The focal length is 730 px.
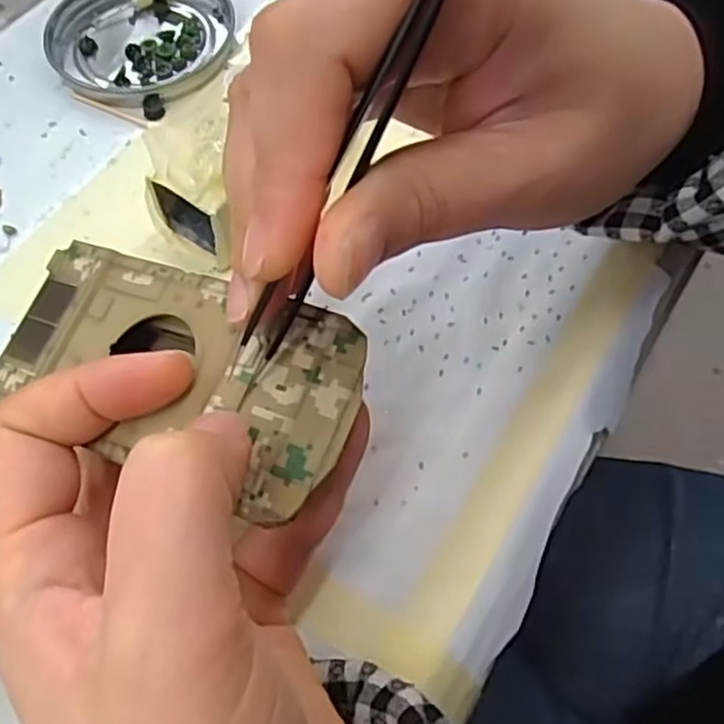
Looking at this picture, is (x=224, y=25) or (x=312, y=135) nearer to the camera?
(x=312, y=135)

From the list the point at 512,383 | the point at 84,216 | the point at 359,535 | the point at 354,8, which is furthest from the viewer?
the point at 84,216

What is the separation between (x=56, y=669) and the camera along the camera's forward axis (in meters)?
0.131

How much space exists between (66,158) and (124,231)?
48 mm

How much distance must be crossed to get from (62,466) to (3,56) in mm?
231

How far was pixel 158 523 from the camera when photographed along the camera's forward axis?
0.386 feet

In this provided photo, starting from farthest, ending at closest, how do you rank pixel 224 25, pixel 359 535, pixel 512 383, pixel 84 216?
pixel 224 25, pixel 84 216, pixel 512 383, pixel 359 535

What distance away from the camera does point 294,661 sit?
17.0 cm

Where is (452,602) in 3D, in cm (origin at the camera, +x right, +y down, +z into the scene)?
(2.4, 6.5, 20.5)

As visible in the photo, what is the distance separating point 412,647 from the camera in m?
0.198

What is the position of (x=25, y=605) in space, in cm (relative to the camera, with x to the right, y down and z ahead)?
(-6.5, 4.7, 14.0)

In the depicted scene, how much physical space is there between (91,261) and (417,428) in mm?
107

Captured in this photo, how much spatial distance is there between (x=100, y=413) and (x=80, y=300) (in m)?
0.042

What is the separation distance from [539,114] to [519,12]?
23 millimetres

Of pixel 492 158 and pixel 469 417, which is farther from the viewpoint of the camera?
pixel 469 417

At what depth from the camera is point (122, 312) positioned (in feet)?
0.602

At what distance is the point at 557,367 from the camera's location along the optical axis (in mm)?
240

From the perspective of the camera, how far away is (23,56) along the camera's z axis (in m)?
0.304

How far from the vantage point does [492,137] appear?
5.83 inches

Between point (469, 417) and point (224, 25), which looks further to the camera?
point (224, 25)

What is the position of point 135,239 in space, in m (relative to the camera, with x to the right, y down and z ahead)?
(-0.082, -0.045, 0.260)

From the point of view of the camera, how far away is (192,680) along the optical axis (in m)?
0.110

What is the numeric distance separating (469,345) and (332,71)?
5.33 inches
